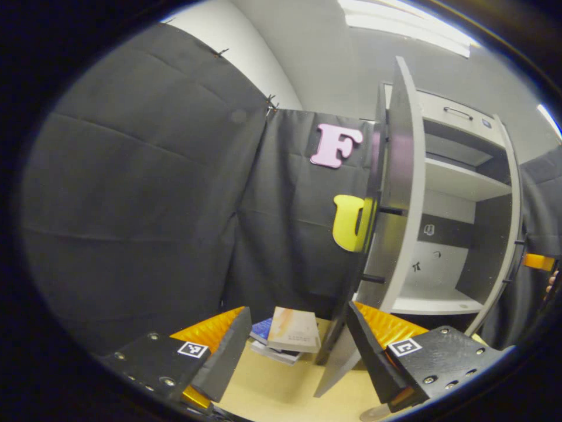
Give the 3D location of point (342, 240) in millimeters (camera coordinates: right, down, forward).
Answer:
(305, 165, 890)

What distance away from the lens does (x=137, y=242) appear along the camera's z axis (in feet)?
1.708

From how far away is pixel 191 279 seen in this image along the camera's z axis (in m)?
0.717

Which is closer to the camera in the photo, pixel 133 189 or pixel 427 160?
pixel 427 160

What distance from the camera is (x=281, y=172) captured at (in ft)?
3.325

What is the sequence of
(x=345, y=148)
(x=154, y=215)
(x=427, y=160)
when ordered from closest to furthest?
(x=427, y=160)
(x=154, y=215)
(x=345, y=148)

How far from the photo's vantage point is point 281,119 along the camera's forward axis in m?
1.114

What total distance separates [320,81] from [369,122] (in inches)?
58.92

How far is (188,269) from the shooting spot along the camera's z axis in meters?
0.712

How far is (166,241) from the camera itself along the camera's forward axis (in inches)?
24.84

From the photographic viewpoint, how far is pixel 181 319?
63.3 centimetres

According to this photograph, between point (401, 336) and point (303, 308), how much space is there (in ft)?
3.039

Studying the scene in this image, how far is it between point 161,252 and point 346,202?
0.903 meters

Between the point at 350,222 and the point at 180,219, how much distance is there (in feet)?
2.613

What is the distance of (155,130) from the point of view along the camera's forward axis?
1.728 ft

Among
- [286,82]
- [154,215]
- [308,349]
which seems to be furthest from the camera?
[286,82]

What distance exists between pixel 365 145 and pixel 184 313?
1.420 metres

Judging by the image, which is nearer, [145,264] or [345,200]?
[145,264]

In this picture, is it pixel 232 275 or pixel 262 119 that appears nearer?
pixel 232 275

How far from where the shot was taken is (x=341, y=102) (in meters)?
2.178

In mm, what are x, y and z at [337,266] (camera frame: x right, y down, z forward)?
(280, 318, 869)

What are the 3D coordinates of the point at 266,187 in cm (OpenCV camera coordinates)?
(-7.8, -14.5, 99.5)

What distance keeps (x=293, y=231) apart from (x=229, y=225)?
32.8cm
